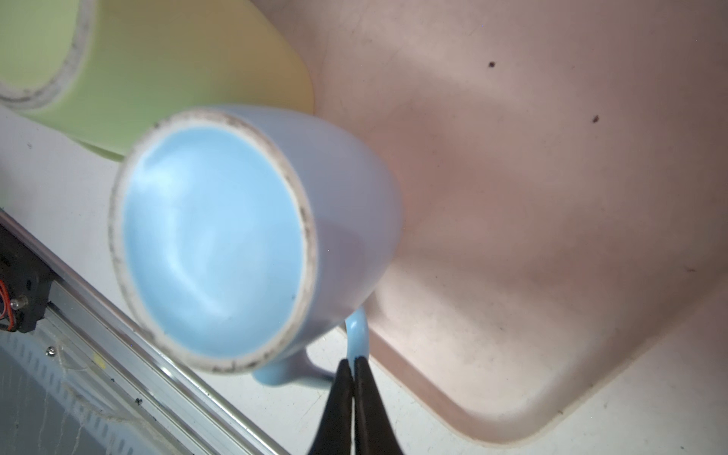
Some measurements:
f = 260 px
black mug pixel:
No black mug in this image
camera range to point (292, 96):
12.9 cm
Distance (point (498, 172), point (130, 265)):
15.2 cm
